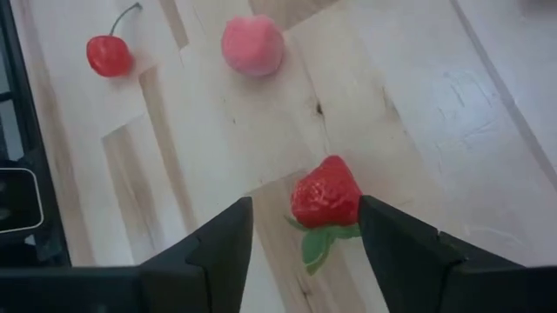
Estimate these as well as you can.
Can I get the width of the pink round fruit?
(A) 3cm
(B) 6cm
(A)
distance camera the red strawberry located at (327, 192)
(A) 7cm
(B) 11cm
(B)
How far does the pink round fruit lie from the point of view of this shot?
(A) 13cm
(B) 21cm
(A)
